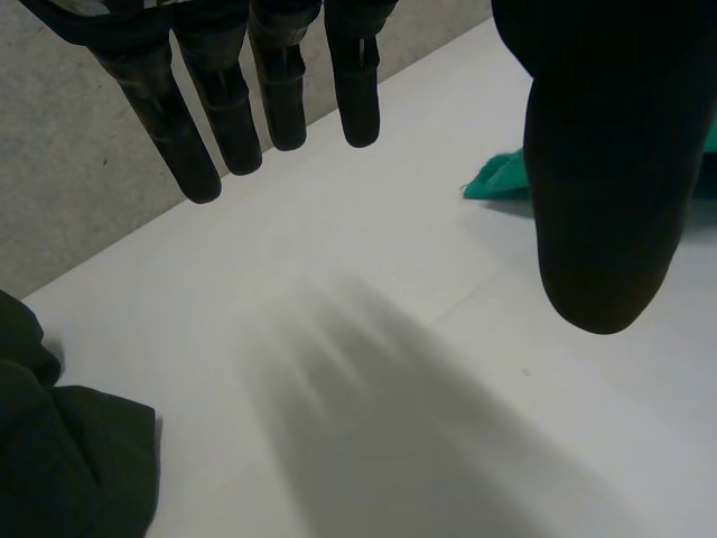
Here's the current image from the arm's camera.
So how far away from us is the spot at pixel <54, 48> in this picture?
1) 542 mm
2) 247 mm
1)

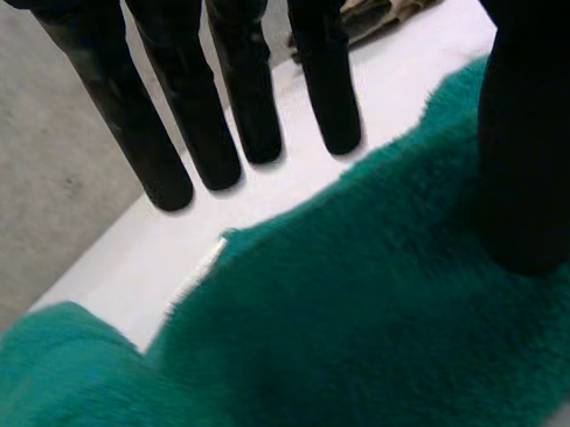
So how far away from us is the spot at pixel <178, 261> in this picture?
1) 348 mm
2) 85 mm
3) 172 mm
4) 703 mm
1)

